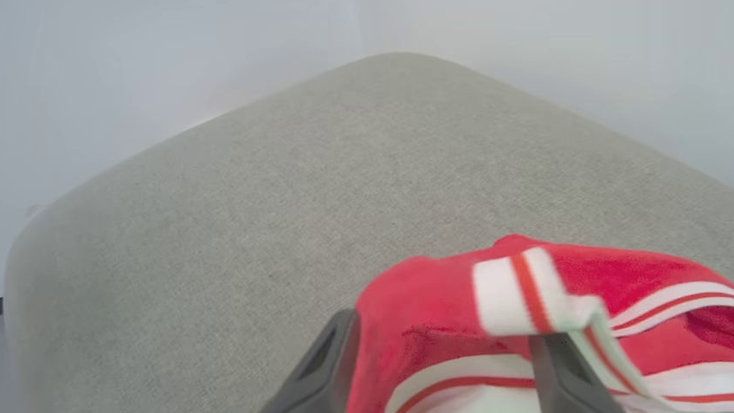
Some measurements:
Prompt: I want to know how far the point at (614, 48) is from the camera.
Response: 47.9 centimetres

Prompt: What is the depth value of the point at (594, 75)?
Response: 51.7 centimetres

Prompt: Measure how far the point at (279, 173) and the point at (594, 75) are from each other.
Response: 40.4 centimetres

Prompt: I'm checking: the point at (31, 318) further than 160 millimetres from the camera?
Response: Yep

